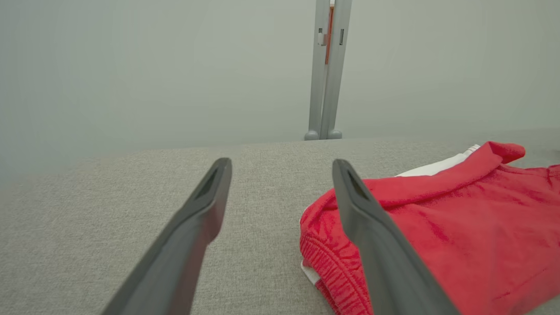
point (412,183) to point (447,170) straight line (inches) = 2.4
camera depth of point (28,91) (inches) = 21.7
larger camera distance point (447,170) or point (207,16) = point (207,16)
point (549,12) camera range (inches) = 24.0
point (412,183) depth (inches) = 9.0
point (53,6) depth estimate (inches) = 18.7
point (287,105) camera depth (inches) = 25.9
